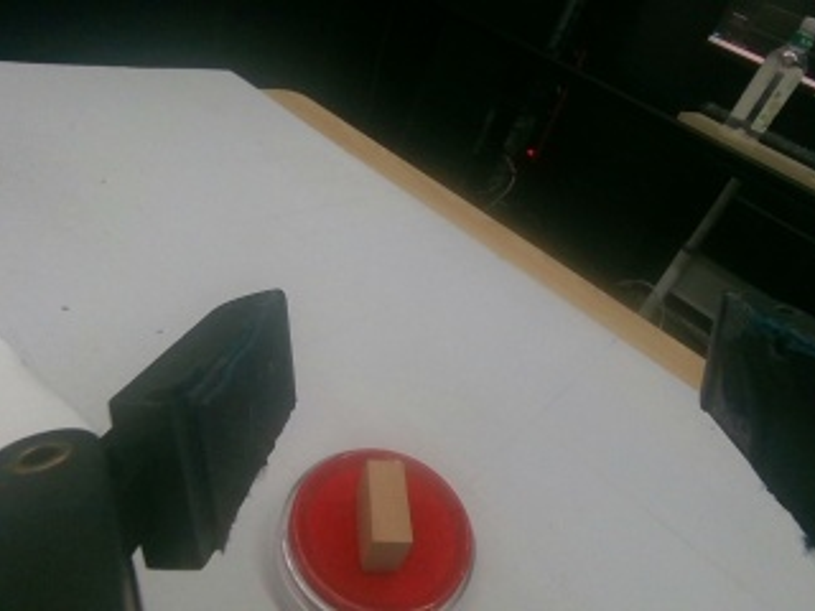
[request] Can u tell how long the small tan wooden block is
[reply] 3.9 cm.
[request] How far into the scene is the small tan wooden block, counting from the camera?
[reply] 19.3 cm.
